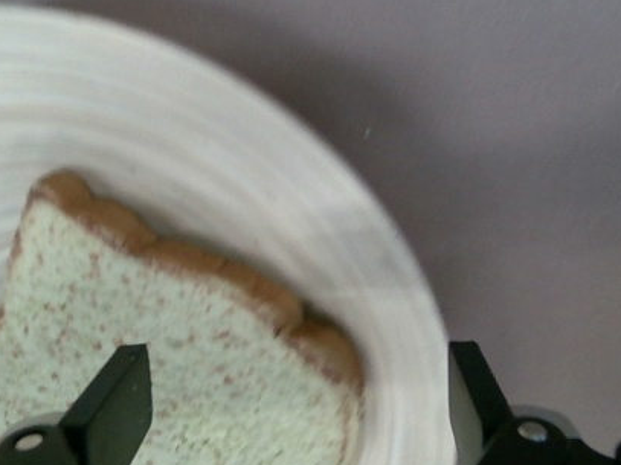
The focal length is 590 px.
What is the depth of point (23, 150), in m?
0.20
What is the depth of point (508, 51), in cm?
21.2
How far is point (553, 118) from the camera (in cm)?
21.7
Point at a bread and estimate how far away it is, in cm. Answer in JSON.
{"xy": [258, 391], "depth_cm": 20.1}
